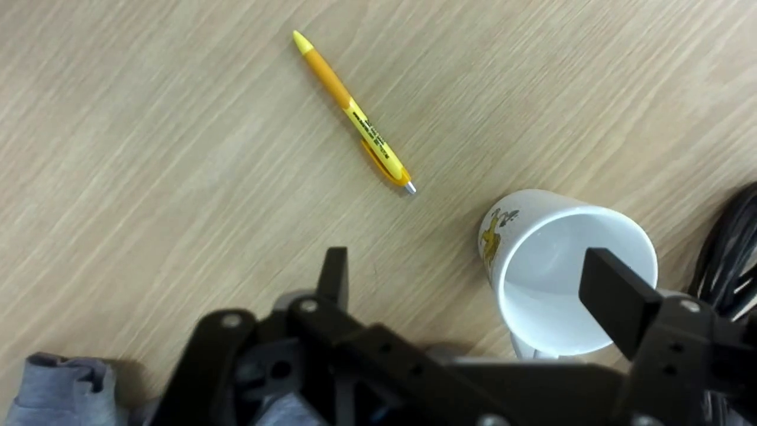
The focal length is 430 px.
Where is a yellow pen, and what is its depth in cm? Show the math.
Pixel: (382, 154)
Edge pixels: (292, 34), (411, 193)
Size in pixels = √((411 - 292)² + (193 - 34)²) = 199 px
Real size ≈ 13.5 cm
Distance = focal length × real size / size in pixels = 430 × 13.5 / 199 = 29.2 cm
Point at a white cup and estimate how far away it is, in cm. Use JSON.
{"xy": [537, 225], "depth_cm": 23.8}
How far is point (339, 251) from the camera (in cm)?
15.1
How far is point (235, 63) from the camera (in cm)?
29.3
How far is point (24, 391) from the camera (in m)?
0.33
